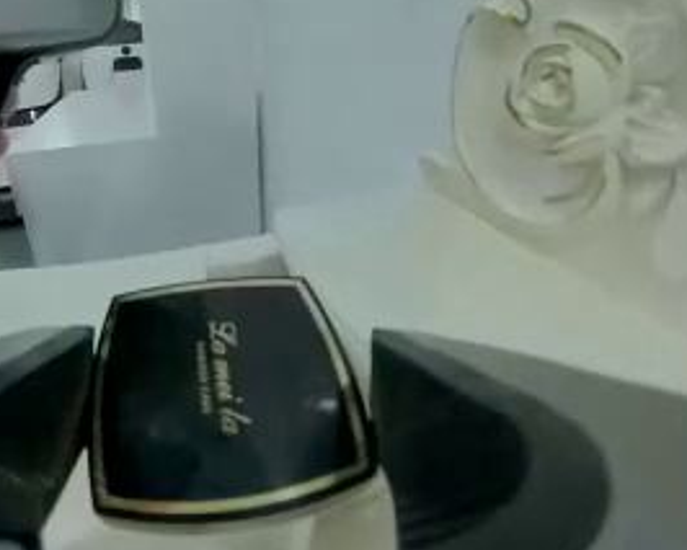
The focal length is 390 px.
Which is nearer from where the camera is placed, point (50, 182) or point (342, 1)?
point (342, 1)

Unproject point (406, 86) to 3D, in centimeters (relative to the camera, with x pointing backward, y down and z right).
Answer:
(-35.8, -17.8, 6.9)

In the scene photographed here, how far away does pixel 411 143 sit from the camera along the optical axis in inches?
14.89

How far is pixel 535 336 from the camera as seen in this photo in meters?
0.184

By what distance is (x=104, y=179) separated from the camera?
696 mm

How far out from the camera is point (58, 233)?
2.350 feet

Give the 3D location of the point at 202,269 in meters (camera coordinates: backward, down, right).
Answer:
(-0.337, -0.001, -0.123)

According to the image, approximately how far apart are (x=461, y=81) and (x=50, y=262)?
90.9cm

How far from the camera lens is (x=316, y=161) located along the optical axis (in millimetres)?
588

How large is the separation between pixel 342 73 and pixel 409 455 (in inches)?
18.21

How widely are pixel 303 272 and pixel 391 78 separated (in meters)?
0.263

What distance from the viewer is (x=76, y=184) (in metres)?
0.675

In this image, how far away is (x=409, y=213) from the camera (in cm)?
26.7

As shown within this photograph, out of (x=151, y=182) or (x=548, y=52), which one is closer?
(x=548, y=52)

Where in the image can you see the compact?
[228, 396]

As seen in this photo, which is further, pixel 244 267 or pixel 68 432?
pixel 244 267

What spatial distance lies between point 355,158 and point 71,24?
427 mm

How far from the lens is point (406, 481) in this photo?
0.298 ft
